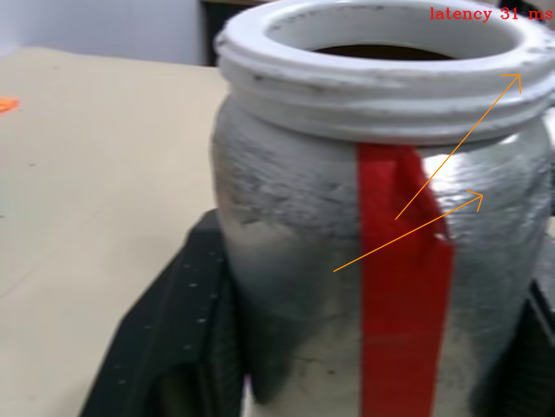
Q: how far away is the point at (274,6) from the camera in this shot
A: Roughly 6.8cm.
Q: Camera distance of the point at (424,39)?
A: Roughly 6.9cm.
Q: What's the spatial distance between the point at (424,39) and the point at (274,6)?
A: Roughly 2.2cm.
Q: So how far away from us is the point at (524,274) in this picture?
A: Roughly 5.9cm.
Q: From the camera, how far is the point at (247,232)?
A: Roughly 6.1cm.
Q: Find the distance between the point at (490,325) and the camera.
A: Roughly 5.9cm.
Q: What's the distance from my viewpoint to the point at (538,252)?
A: Roughly 6.0cm.
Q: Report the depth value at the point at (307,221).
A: Roughly 5.6cm.
